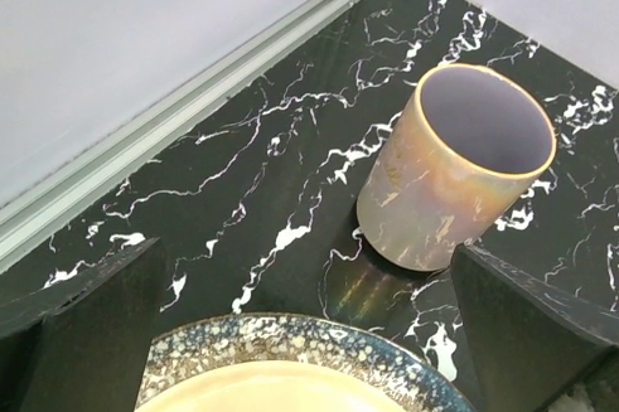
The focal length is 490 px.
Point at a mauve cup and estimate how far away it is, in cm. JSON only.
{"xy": [472, 141], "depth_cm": 32.7}
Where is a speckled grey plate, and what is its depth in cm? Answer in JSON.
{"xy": [199, 347], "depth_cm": 26.0}
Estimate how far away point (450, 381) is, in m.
0.304
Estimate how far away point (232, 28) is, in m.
0.470
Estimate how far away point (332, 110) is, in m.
0.416
